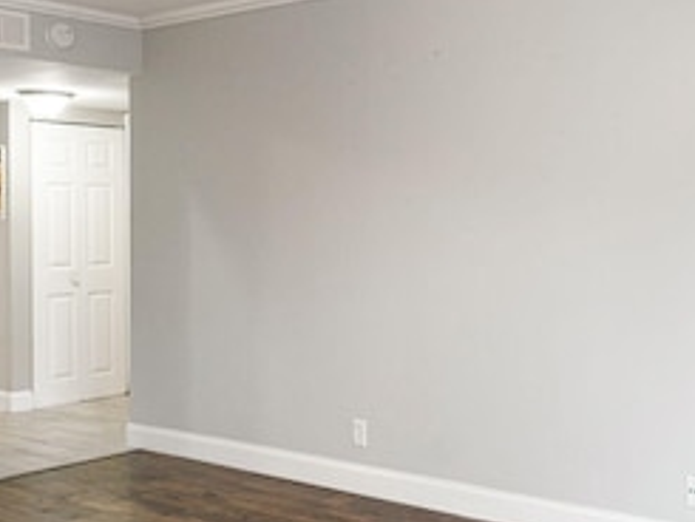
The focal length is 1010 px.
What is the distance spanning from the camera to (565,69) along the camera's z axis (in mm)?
4267

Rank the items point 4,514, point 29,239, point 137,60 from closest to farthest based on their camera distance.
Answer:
point 4,514 → point 137,60 → point 29,239

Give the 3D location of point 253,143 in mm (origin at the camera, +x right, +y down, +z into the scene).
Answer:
(-504, -637, 5442)

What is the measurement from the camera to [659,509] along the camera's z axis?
4072mm

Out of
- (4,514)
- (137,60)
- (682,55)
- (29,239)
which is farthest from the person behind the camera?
(29,239)

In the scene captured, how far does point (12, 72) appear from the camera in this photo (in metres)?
5.69

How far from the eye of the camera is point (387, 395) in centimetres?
493

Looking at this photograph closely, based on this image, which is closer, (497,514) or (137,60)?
(497,514)

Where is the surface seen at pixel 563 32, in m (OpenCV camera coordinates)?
(0.92, -0.97, 4.27)

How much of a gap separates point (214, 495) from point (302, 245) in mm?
1322

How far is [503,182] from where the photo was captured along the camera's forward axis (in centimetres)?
448

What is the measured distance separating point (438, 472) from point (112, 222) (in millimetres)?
4139

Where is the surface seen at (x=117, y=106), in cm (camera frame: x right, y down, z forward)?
(-174, -118, 768)

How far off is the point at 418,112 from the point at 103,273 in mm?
3910

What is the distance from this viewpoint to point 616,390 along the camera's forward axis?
4164mm

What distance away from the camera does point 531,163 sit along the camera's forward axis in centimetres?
438

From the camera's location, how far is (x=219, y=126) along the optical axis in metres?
5.60

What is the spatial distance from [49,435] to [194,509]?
206 centimetres

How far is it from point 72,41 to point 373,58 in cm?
179

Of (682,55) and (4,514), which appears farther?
(4,514)

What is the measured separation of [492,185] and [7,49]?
2660mm

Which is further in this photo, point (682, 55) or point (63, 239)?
point (63, 239)

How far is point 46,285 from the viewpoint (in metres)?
7.43
